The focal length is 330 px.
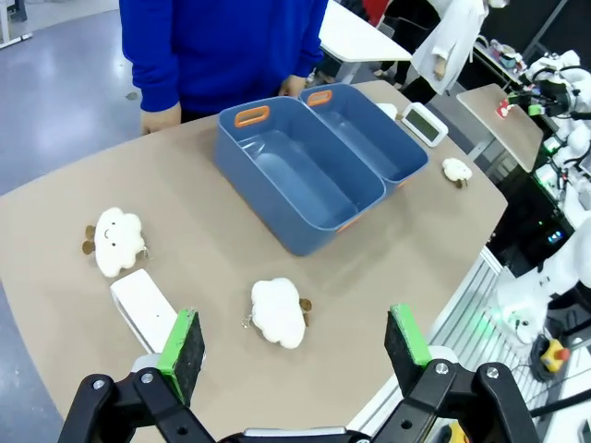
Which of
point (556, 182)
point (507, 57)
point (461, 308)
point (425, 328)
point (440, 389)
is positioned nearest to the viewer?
point (440, 389)

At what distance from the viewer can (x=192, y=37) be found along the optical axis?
0.551m

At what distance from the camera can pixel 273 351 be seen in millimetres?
445

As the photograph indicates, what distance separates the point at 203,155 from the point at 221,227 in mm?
158

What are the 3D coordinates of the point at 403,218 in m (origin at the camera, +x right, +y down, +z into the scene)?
(0.231, -0.018, 0.692)

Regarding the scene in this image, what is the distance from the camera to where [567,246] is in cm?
67.9

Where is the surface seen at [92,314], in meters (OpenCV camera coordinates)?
(-0.269, 0.117, 0.379)

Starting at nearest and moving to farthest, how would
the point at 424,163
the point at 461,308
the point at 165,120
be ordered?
the point at 165,120 < the point at 424,163 < the point at 461,308

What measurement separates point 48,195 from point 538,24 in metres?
4.869

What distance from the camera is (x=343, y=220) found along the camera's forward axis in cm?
61.8

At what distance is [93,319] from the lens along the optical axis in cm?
37.6

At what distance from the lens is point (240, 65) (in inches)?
25.88

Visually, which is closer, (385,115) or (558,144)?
(385,115)

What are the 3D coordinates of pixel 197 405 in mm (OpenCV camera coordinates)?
(-123, 225, 368)

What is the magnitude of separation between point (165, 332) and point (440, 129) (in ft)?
2.845

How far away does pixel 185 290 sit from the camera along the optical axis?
1.470ft

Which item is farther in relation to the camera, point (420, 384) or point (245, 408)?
point (245, 408)

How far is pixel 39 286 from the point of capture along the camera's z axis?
365 mm

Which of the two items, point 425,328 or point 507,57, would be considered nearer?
point 425,328

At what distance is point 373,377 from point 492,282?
681 mm

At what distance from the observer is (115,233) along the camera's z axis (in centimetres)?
42.4

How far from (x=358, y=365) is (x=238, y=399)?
189mm

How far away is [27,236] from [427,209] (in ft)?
2.606
